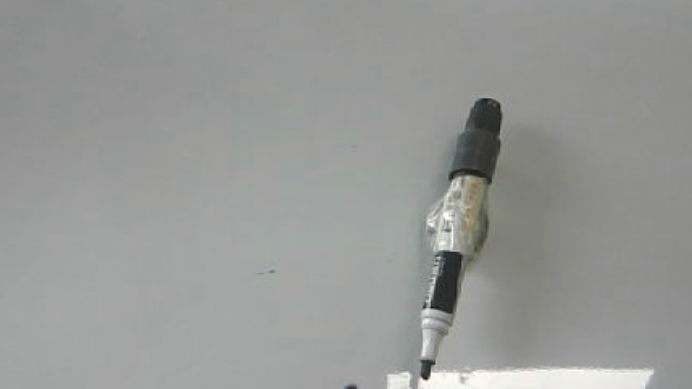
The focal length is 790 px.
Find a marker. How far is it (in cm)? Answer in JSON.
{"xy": [457, 220], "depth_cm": 36.0}
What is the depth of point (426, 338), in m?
0.35
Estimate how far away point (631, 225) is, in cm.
38.4
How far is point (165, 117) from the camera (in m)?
0.40
